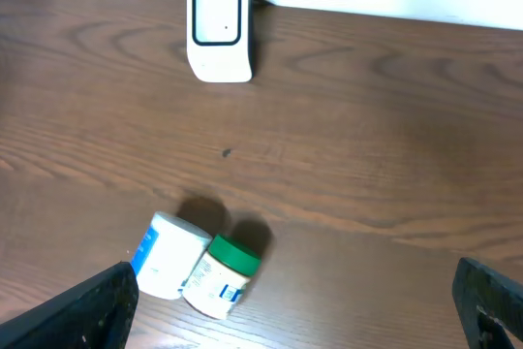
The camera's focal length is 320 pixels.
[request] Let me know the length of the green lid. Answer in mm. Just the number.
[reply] 66
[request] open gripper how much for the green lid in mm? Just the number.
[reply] 32
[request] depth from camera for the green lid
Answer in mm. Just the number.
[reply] 380
